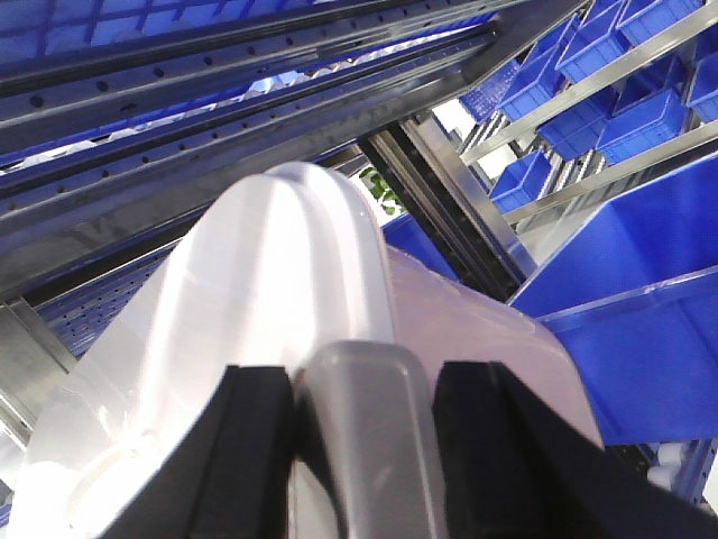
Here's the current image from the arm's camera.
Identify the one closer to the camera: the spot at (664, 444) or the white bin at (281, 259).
It's the white bin at (281, 259).
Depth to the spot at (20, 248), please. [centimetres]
Its depth is about 45.4 cm.
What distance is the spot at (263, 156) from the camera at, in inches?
Close to 25.0 in.
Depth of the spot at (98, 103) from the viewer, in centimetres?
The camera is 36.6 cm from the spot at (98, 103).
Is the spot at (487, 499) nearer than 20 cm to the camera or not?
Yes
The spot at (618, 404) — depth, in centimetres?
The spot at (618, 404) sits about 57.1 cm away.
